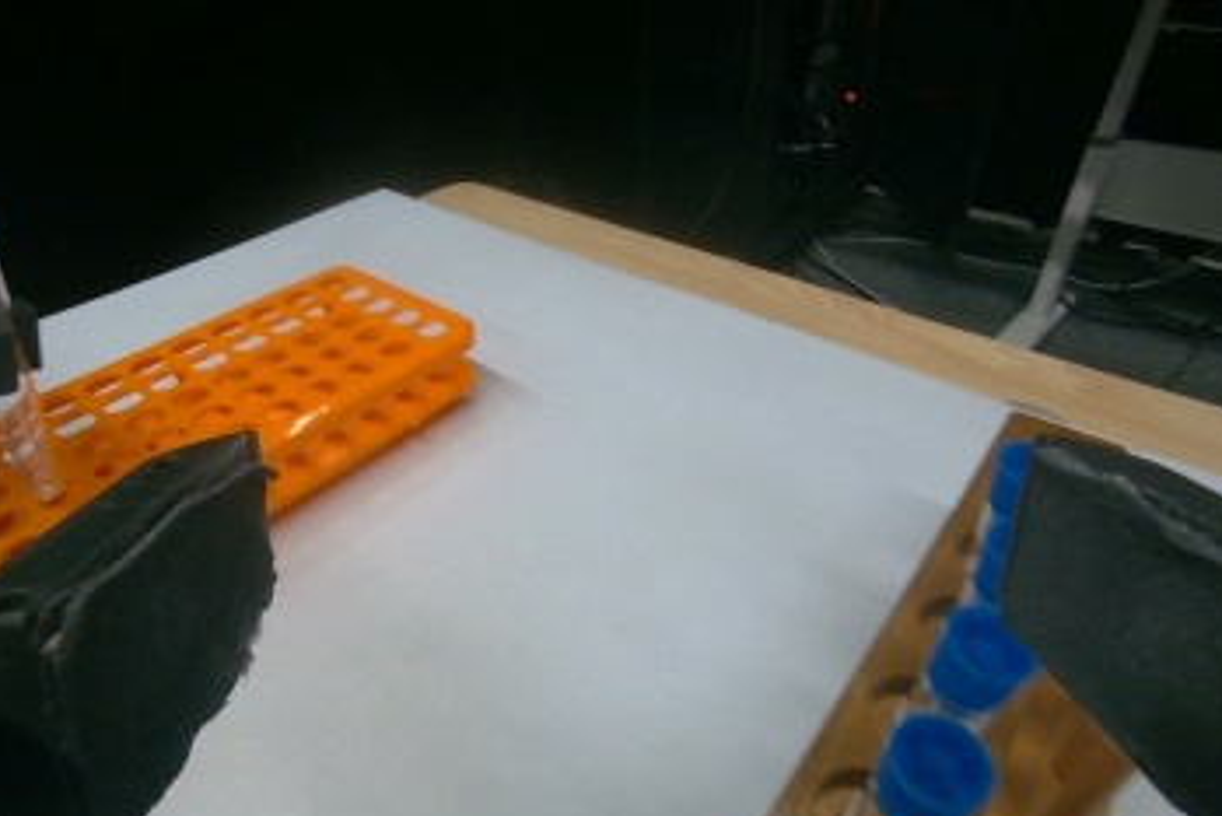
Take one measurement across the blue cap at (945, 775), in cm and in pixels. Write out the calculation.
Real size ≈ 1.7 cm
Edge pixels: (880, 775), (992, 775)
Apparent size = 992 - 880 = 112 px
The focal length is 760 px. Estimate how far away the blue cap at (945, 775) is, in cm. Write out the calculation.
Depth = focal length · real size / apparent size = 760 · 1.7 / 112 = 11.5 cm
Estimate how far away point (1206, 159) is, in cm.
130.7
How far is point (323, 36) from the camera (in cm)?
127.3
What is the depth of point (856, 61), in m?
1.92
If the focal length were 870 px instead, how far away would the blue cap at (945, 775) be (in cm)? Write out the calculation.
Depth = focal length · real size / apparent size = 870 · 1.7 / 112 = 13.2 cm
